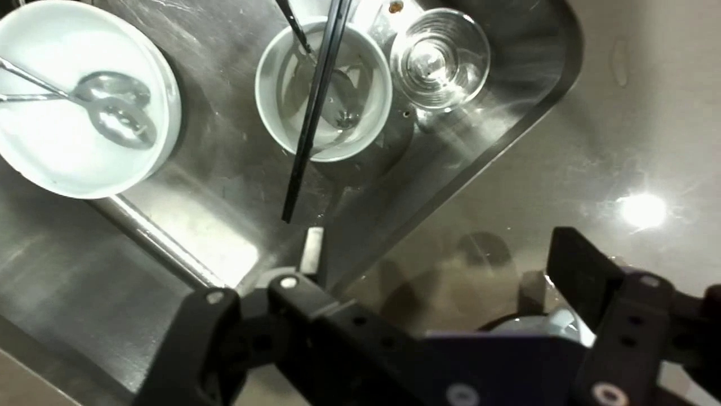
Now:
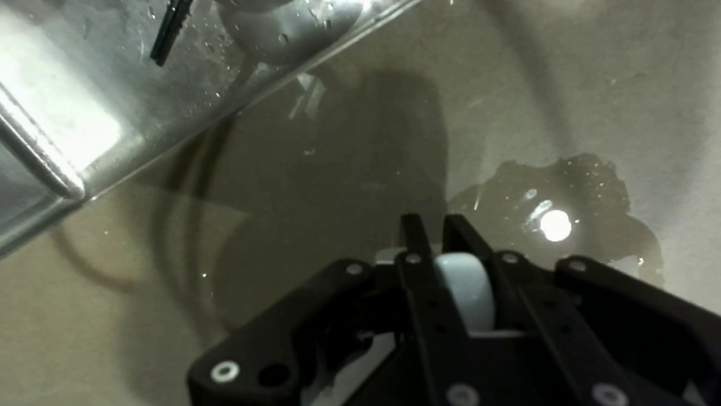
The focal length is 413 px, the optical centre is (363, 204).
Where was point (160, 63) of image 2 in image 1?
[288, 222]
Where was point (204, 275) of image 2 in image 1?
hidden
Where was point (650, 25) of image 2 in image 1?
[618, 169]
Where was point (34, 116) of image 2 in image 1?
[199, 258]
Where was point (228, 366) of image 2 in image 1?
on the gripper
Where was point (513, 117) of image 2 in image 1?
[539, 242]
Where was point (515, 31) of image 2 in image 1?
[526, 194]
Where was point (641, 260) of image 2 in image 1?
hidden
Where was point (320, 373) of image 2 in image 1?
on the gripper
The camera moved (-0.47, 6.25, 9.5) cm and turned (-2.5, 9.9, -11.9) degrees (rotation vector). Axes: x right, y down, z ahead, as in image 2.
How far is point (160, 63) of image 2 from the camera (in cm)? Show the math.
In image 1: (288, 222)
Lens distortion: small
Without the rotation = (288, 222) rotated by (2.5, -9.9, 11.9) degrees = (211, 180)
Disparity in y = 180 - 63 = 117 px
Pixels from centre = 180 - 204 = -24 px
Depth = (focal length * move down - pixels from centre * move ahead) / disparity = (413 * 6.25 - (-24) * 9.5) / 117 = (2581.25 - (-228)) / 117 = 2809.25 / 117 = 24.0 cm
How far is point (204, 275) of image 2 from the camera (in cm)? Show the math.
In image 1: hidden, so can't triangulate
Estimated depth: about 17.9 cm
